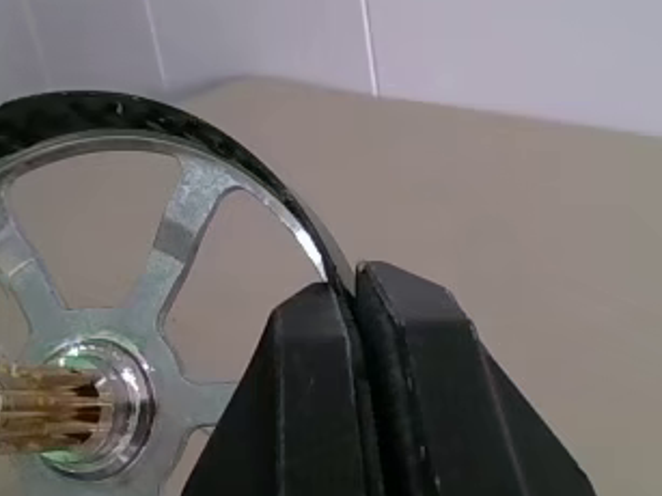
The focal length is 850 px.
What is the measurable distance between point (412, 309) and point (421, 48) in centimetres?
64.5

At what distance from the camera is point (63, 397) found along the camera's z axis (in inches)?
4.05

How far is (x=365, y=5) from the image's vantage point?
0.730 metres

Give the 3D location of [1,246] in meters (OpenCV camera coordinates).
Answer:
(-0.045, 0.000, 0.114)

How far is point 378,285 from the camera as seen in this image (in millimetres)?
87

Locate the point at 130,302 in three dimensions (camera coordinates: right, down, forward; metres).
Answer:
(-0.026, 0.007, 0.109)

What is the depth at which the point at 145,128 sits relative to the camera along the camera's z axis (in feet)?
0.360

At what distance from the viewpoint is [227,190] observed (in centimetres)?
10.7

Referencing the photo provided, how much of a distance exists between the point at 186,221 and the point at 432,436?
5.2 centimetres

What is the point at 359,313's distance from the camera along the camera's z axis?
0.088 metres

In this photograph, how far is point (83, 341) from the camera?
0.110 metres

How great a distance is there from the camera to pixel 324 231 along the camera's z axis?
0.320ft

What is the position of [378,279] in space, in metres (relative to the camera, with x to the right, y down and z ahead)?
(0.005, 0.003, 0.088)

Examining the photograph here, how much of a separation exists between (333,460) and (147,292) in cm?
5.2

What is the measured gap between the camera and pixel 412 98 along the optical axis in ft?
2.394
